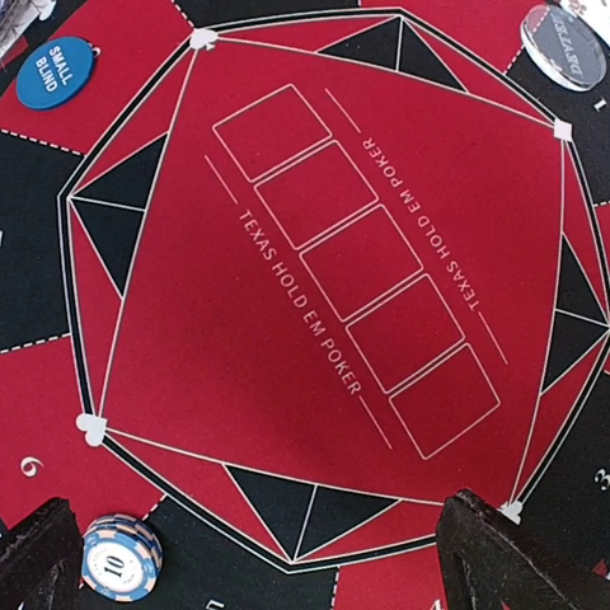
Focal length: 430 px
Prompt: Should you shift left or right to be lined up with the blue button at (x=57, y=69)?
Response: Left

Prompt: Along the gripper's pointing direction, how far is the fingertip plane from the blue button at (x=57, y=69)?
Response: 173mm

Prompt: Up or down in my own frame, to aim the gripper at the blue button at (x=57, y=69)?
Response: Up

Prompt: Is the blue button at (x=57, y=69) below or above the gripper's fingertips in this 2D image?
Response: Above

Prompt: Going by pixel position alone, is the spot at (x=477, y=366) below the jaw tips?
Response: No

